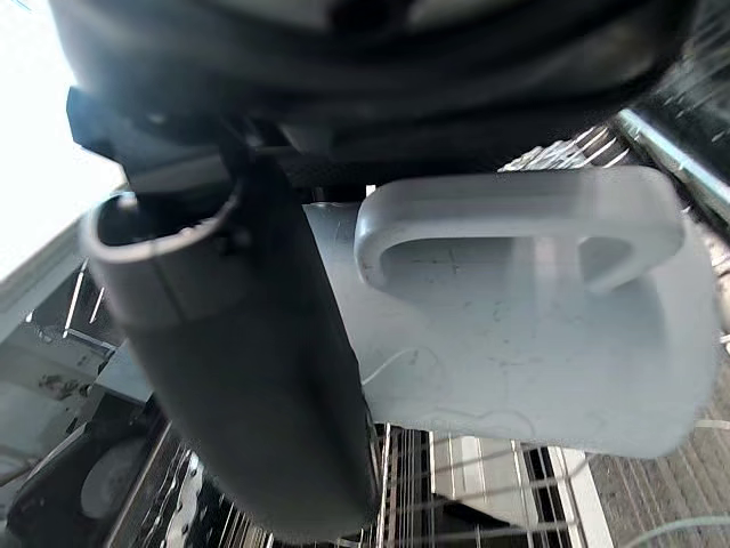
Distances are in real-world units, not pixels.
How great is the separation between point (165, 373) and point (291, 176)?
46mm

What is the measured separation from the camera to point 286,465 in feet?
0.217

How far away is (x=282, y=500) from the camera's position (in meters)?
0.070

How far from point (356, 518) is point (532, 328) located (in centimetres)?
6.0

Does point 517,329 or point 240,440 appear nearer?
point 240,440

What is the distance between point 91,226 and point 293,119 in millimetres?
34

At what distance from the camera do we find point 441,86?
4.7 centimetres

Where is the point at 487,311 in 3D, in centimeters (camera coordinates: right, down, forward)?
(2.8, 0.8, 8.4)

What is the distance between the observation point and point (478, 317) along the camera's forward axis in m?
0.084

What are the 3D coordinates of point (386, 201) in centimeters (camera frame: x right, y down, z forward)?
(0.3, -1.5, 6.7)

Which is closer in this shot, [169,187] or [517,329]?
[169,187]

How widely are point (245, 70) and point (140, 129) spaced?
18mm

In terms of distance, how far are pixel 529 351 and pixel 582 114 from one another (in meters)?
0.052

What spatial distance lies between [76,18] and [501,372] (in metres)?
0.096

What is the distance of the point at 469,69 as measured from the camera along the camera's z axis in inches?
1.77

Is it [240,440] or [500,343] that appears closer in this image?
[240,440]

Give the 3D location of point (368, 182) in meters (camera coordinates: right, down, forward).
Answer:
(-0.001, -0.022, 0.080)

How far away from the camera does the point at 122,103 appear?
47mm

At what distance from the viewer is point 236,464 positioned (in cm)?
6.4

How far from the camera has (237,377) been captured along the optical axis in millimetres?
57

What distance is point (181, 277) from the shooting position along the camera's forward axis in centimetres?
4.9
